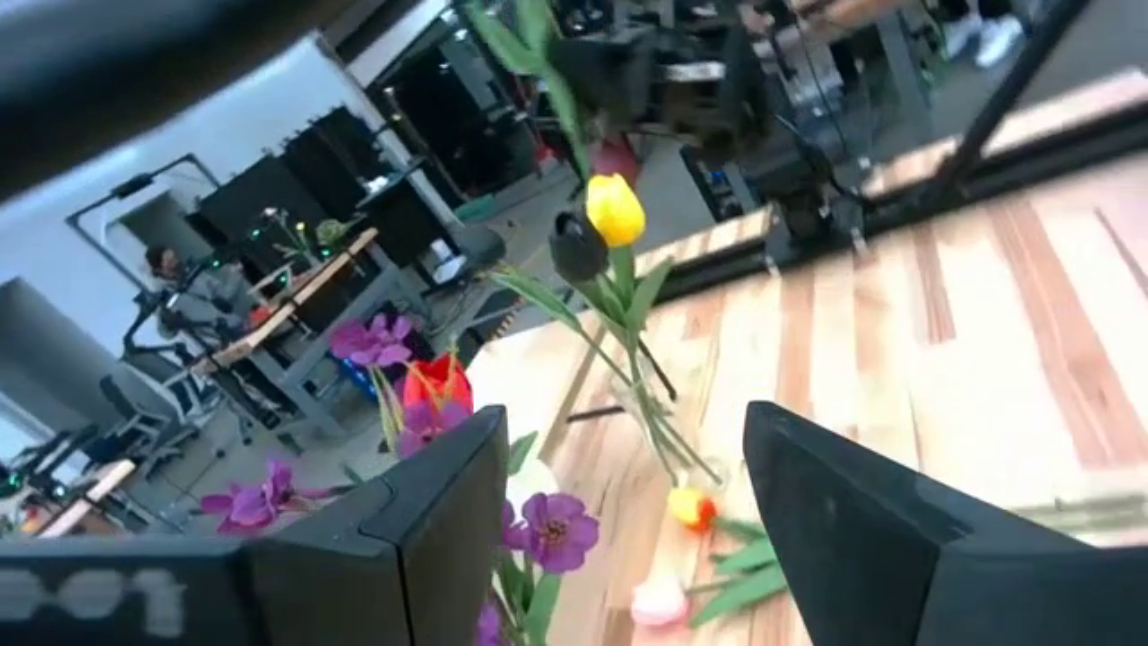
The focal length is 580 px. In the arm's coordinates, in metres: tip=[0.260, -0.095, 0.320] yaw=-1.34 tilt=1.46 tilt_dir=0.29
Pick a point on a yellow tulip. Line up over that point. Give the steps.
Yellow tulip: at (616, 214)
Where the gripper would land: below the picture
Error right in the picture ≈ -0.005 m
Error up in the picture ≈ 0.255 m
Picture right, in the arm's axes = (cos(yaw), sin(yaw)) = (cos(-1.34), sin(-1.34)) = (0.229, -0.973)
Picture up, in the arm's axes = (-sin(yaw), cos(yaw)) = (0.973, 0.229)
Move = error right × picture right + error up × picture up = -0.005 × (0.229, -0.973) + 0.255 × (0.973, 0.229) = (0.247, 0.063) m
Target = tip + move = (0.260, -0.095) + (0.247, 0.063) = (0.507, -0.032) m
Distance to move = √(0.247² + 0.063²) = 0.255 m
Lined up before moving (within 0.02 m)? 0.255 ≥ 0.02, so no
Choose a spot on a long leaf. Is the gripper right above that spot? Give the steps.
Long leaf: at (763, 584)
Where the gripper would land: below the picture
Error right in the picture ≈ -0.034 m
Error up in the picture ≈ 0.209 m
Picture right, in the arm's axes = (cos(yaw), sin(yaw)) = (cos(-1.34), sin(-1.34)) = (0.229, -0.973)
Picture up, in the arm's axes = (-sin(yaw), cos(yaw)) = (0.973, 0.229)
Move = error right × picture right + error up × picture up = -0.034 × (0.229, -0.973) + 0.209 × (0.973, 0.229) = (0.196, 0.081) m
Target = tip + move = (0.260, -0.095) + (0.196, 0.081) = (0.456, -0.014) m
Distance to move = √(0.196² + 0.081²) = 0.212 m
Lined up (within 0.02 m)? 0.212 ≥ 0.02, so no
